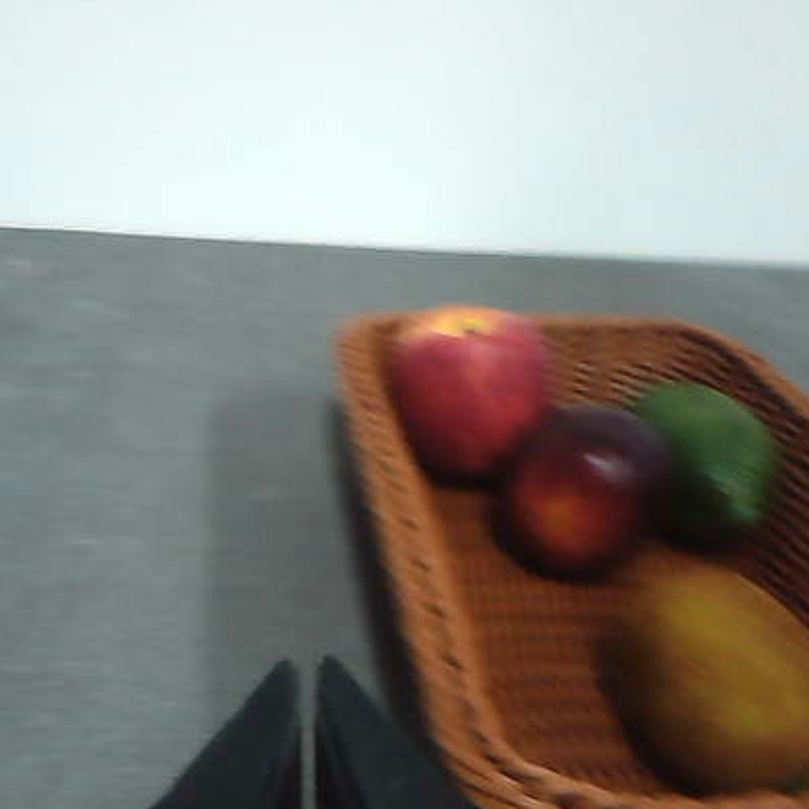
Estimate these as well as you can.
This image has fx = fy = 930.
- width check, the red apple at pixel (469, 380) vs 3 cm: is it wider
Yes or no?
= Yes.
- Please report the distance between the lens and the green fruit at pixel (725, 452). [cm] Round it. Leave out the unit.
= 36
